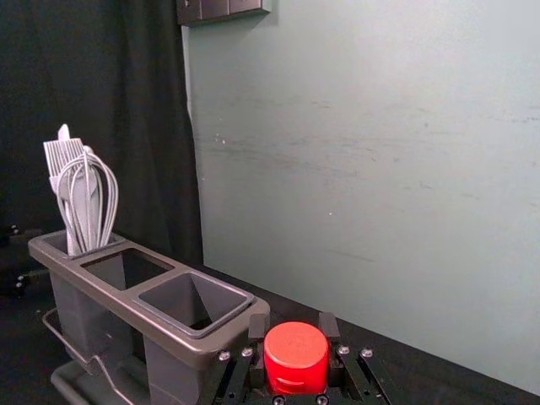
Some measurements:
Of the two, the surface at column 177, row 198 and the surface at column 341, row 71, which one is farther back? Answer: the surface at column 177, row 198
what depth is the surface at column 387, row 308 at Answer: 727mm
Which one is less deep in the scene, the surface at column 151, row 24 or the surface at column 392, row 268? Answer: the surface at column 392, row 268
Range to the surface at column 307, row 191? Answer: 772mm
Checking: how far is the surface at column 45, row 329 from my camera right now? Answer: 422mm
